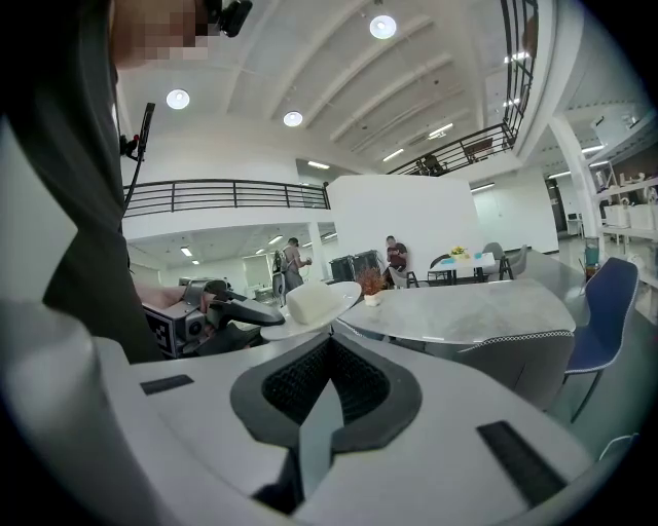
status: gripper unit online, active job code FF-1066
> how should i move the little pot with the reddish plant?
hold it by the pot, keep it upright
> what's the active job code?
the active job code is FF-1066.
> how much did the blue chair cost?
i can't tell the price of the blue chair from a photo.
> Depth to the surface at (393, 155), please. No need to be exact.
6.9m
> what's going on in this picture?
it's a fisheye view of a big white room with tables and chairs, a person holding a device close by on the left, and a few other people in the background.
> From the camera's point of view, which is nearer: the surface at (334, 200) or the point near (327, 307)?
the point near (327, 307)
